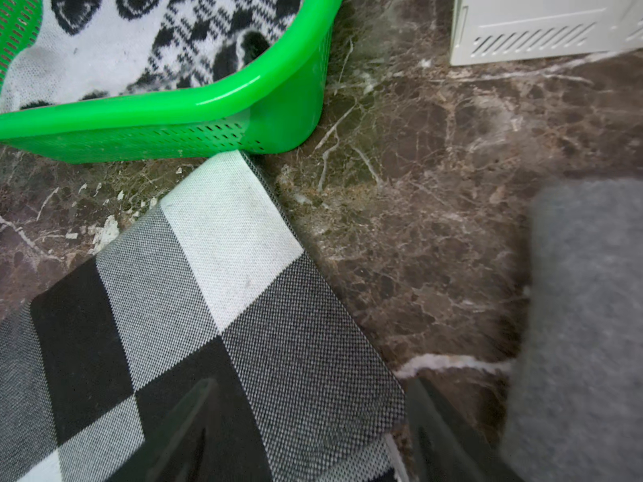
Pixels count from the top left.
From the grey cloth at [609, 316], how far is the point at [13, 399]? Round it.
39 cm
Estimate depth: the grey cloth at [609, 316]. Round it.
12 cm
which of the point at [491, 387] and the point at [192, 308] does the camera see from farther away
the point at [192, 308]
Could you figure out which of the point at [13, 399] and the point at [581, 279] is farther away?
the point at [13, 399]
the depth at the point at [144, 203]? Round it.
25 cm
Which one is closer up, the point at [100, 456] or the point at [536, 333]?
the point at [536, 333]
Between the point at [536, 333] and the point at [144, 203], how far is it? Round it.
30 cm
